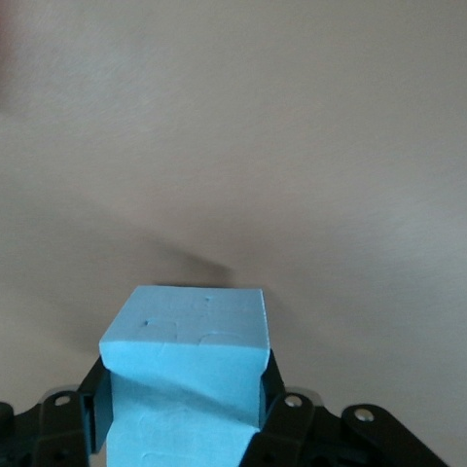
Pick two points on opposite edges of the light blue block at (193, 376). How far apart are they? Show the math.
True size ≈ 5.3 cm
Opposite edges: (112, 376), (261, 376)
Size in the image = 261 - 112 = 149 px
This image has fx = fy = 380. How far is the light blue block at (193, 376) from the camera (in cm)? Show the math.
Distance = focal length * true size / size in the image = 380 * 5.3 / 149 = 13.5 cm
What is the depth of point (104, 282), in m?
0.21
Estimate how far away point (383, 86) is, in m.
0.19
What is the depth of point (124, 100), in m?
0.19
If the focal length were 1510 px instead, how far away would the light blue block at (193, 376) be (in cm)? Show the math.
Distance = focal length * true size / size in the image = 1510 * 5.3 / 149 = 53.7 cm
